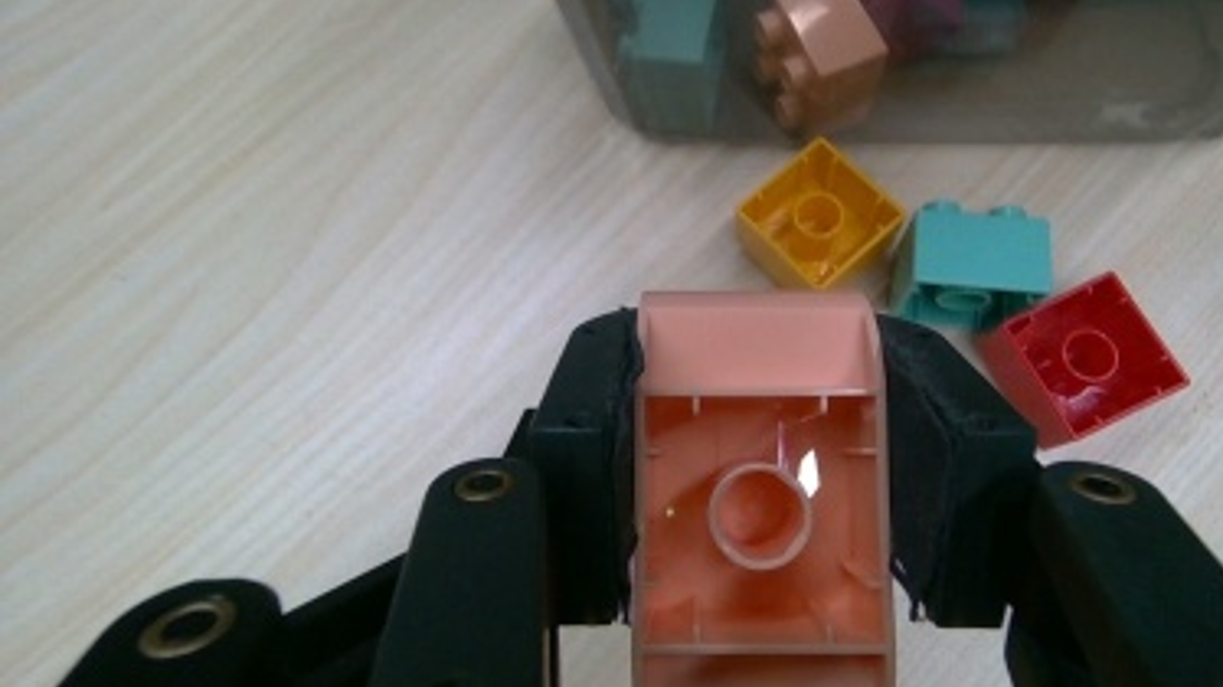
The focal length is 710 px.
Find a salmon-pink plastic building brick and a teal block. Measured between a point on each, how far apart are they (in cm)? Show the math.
Salmon-pink plastic building brick: pixel (822, 44), depth ~ 16.3 cm
Teal block: pixel (976, 266), depth ~ 16.6 cm
Offset in the image plane ~ 6.3 cm
Depth offset = 16.6 - 16.3 = 0.3 cm
Distance = sqrt(offset in the image plane**2 + depth offset**2) = sqrt(6.3**2 + 0.3**2) = 6.3 cm
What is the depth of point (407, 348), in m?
0.20
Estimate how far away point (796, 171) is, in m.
0.19
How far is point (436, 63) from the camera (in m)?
0.23
